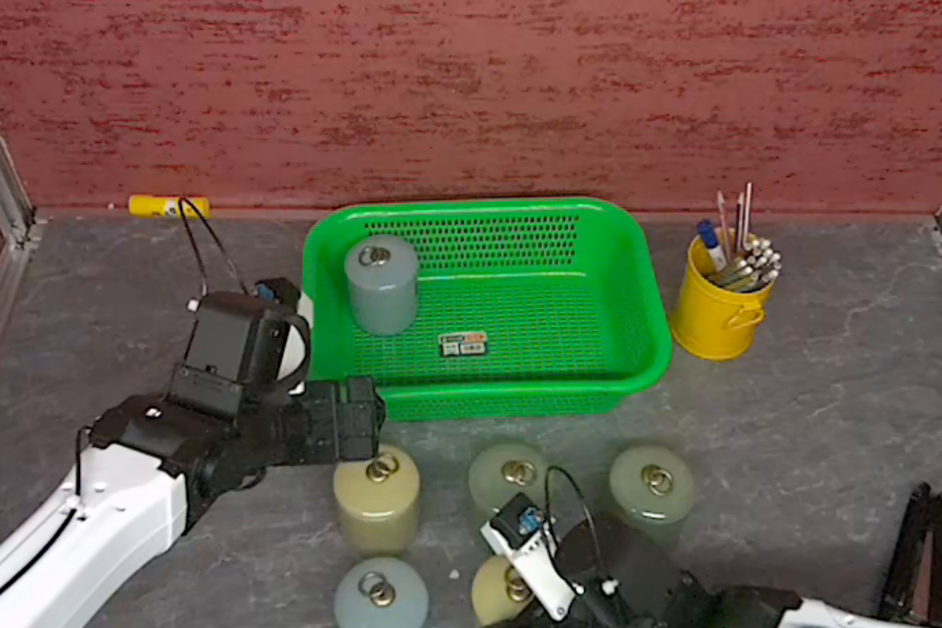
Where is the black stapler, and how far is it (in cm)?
(923, 589), 91.5 cm
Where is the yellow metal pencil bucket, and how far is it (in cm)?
(716, 320), 104.8 cm
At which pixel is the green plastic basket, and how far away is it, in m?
(530, 308), 1.144 m
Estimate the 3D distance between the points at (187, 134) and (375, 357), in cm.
35.8
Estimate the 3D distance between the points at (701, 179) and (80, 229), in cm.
77.9
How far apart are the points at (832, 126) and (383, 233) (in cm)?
54.7
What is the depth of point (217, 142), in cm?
119.0
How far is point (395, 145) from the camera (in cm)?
118.4
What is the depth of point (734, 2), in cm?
103.7
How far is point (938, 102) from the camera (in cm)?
114.1
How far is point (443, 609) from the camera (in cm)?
91.5
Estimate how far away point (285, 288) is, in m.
0.775
